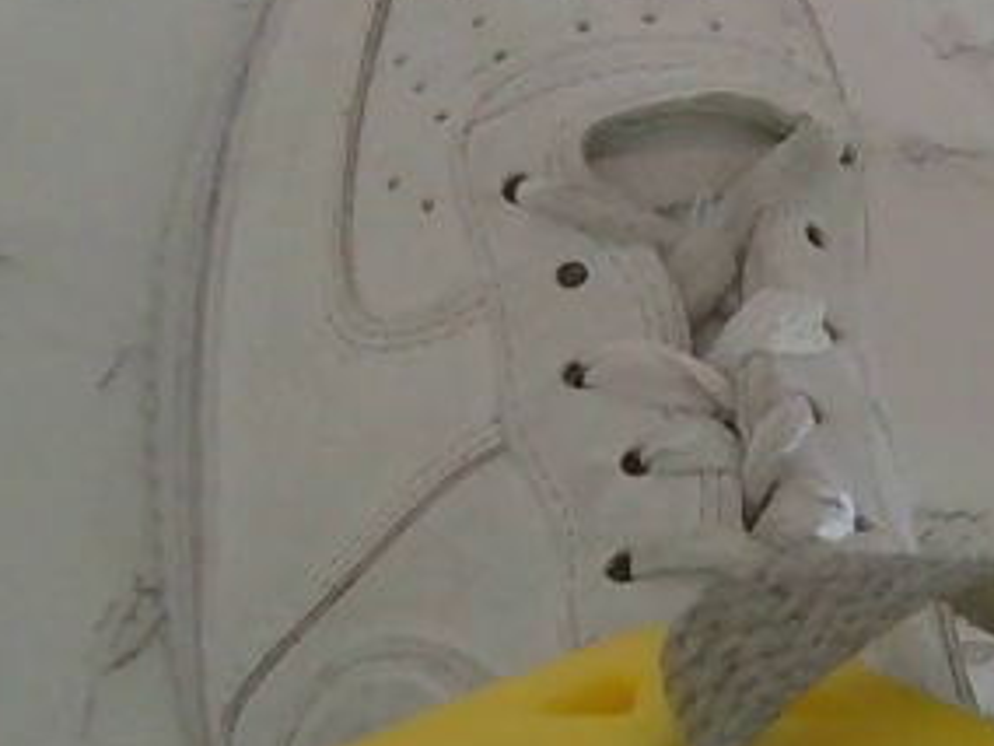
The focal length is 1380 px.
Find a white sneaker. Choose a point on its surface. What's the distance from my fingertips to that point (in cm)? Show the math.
Where the fingertips would meet: at (705, 705), depth ≈ 9.5 cm
White sneaker: at (537, 134), depth ≈ 18.1 cm
Forward = object depth − fingertip depth = 18.1 − 9.5 = 8.6 cm
Right of the fingertips ≈ -2.1 cm
Down from the fingertips ≈ -4.8 cm
Straight-line distance = √(forward² + right² + down²) = √(8.6² + (-2.1)² + (-4.8)²) = 10.1 cm
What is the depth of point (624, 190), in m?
0.18
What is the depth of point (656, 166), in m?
0.18
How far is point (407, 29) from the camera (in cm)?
19.7
